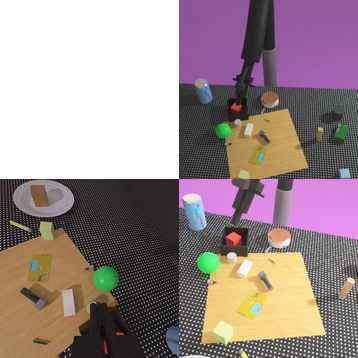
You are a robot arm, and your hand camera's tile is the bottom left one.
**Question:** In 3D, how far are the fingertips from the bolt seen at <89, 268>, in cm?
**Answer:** I estimate 18.2 cm.

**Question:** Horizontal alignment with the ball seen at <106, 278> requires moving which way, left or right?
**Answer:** That's right.

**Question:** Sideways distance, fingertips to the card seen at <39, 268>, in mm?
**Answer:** I'd say 153 mm to the left.

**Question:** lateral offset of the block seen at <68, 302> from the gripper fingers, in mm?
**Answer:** Approximately 61 mm to the left.

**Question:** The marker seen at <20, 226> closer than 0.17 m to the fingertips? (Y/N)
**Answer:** N

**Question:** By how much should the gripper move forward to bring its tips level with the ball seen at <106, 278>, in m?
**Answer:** 0.116 m or so.

